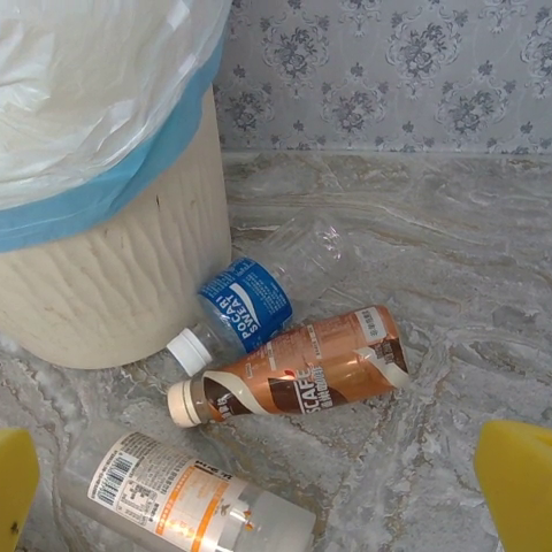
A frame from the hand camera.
Prompt: Is the blue-labelled bottle @ 245,305 at a distance of less than 48 cm from the tips of the gripper fingers? (yes/no)
Response: Yes

Prompt: distance gripper fingertips→the brown coffee bottle @ 301,374 in centimetres? A rough figure will do. Reply in plain English.
Response: The brown coffee bottle @ 301,374 sits 20 cm from the gripper's fingertips.

Prompt: Distance, please: fingertips to the white-and-orange labelled bottle @ 188,500. Measure in centimetres. A rough figure will do. Reply in plain English.
Response: The straight-line distance between the gripper tips and the white-and-orange labelled bottle @ 188,500 is 18 cm.

